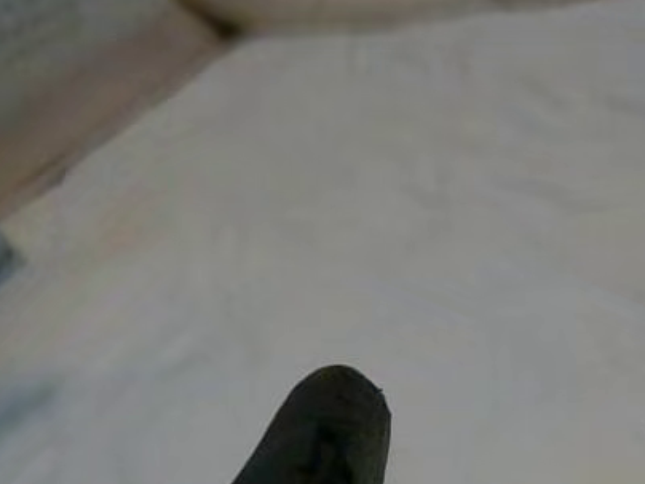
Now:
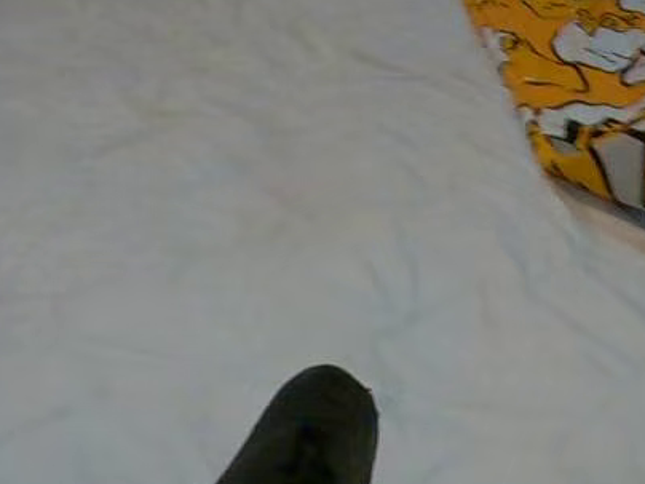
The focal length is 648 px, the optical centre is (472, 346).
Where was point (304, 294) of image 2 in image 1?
out of view
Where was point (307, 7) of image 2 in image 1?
[533, 56]
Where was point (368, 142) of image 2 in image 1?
out of view
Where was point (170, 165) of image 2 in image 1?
[494, 266]
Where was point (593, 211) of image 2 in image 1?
out of view
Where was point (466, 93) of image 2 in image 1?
out of view
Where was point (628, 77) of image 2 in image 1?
out of view
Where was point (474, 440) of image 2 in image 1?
out of view
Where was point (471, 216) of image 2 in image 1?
out of view
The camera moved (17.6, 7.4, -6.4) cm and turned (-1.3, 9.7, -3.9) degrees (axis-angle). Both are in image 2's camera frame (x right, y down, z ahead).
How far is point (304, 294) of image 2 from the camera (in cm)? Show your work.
Same point in image 1: out of view, so can't triangulate
Depth by eye ~ 38.8 cm
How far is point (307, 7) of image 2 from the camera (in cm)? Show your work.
Same point in image 1: (533, 56)
Lens distortion: small
Without the rotation = (533, 56) rotated by (1.3, -9.7, 3.9) degrees = (443, 41)
Parallax in x = 443 - 307 = 136 px
Pixels from centre = 443 - 472 = -29 px
Depth = (focal length * move right - pixels from centre * move ahead) / parallax = (648 * 17.6 - (-29) * (-6.4)) / 136 = (11404.8 - 185.6) / 136 = 11219.2 / 136 = 82.5 cm
